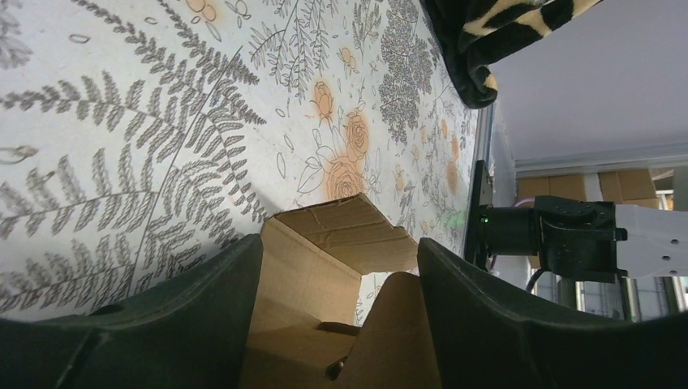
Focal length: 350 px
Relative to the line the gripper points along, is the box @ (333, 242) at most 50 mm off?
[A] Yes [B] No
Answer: A
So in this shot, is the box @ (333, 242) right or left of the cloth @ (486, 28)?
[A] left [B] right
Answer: A
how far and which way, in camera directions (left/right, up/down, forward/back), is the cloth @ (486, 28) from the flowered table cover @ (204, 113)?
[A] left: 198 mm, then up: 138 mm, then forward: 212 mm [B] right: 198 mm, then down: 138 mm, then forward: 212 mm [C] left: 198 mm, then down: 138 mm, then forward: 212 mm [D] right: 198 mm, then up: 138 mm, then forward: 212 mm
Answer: D
